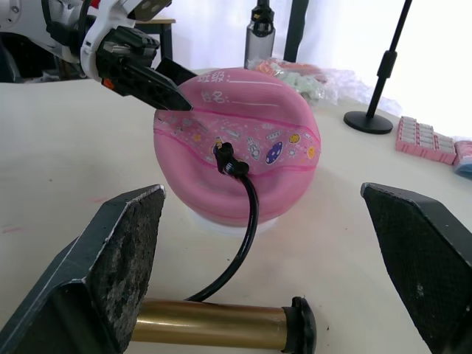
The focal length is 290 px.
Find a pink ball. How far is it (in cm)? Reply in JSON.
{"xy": [245, 108], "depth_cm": 28.7}
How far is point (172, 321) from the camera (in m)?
0.192
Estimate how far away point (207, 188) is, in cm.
26.5
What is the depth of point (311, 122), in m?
0.254
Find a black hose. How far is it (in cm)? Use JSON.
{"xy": [202, 295], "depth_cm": 21.0}
